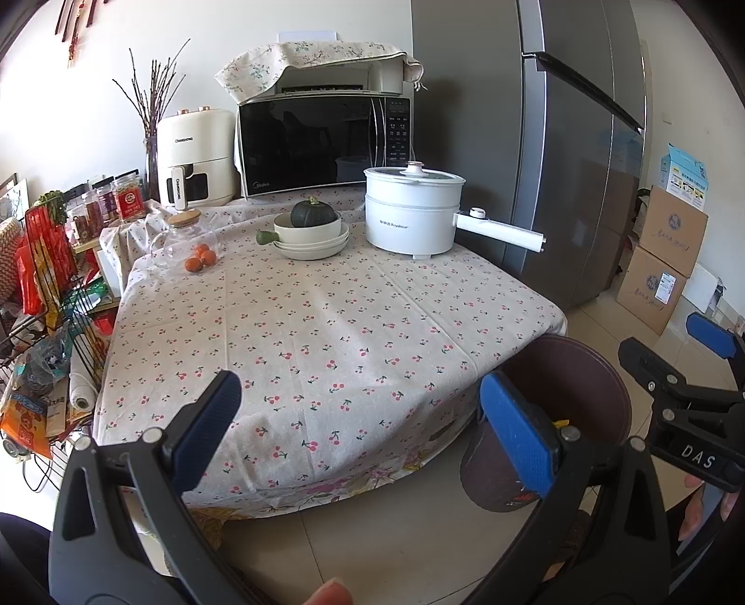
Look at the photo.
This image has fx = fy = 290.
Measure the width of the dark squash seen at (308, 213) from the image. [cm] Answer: ~9.4 cm.
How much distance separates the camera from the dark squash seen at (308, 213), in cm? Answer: ~58.9 cm.
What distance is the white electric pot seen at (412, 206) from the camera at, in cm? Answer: ~56.0 cm.
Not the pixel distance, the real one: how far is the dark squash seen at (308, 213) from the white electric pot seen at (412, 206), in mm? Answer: ~219 mm.
